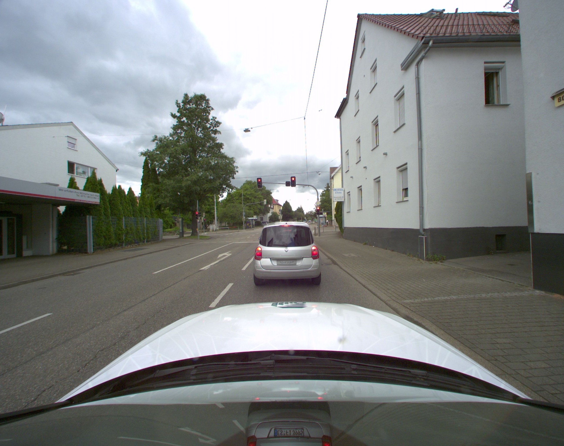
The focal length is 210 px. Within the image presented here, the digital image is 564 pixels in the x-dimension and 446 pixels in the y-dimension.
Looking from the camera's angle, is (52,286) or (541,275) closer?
(541,275)

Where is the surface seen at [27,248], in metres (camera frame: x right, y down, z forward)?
(-14.52, 1.49, 11.84)

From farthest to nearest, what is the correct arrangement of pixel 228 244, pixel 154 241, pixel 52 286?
pixel 154 241 > pixel 228 244 > pixel 52 286

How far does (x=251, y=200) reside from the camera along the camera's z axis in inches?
2475

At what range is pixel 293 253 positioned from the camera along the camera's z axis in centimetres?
485

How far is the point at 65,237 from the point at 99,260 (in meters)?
4.38

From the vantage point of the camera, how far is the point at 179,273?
6.81 meters

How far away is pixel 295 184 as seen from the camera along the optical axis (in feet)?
70.1

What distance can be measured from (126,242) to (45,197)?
20.0 ft

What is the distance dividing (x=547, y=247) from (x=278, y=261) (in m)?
4.96

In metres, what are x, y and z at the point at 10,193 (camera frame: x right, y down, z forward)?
(-10.65, -1.07, 8.14)

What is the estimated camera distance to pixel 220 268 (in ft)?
23.6

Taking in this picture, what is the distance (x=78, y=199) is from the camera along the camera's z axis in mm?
10893

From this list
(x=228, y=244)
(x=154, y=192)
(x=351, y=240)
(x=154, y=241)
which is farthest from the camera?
(x=154, y=192)

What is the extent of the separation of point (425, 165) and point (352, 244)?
645cm

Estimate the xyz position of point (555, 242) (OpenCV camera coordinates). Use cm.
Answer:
(466, 35, 365)

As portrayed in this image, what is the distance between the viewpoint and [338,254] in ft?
29.9

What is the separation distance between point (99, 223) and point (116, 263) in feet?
15.8

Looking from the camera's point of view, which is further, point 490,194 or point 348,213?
point 348,213

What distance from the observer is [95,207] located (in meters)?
12.6

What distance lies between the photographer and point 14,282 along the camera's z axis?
6291 mm

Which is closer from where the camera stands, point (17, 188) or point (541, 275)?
point (541, 275)

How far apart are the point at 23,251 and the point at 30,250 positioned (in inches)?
12.1
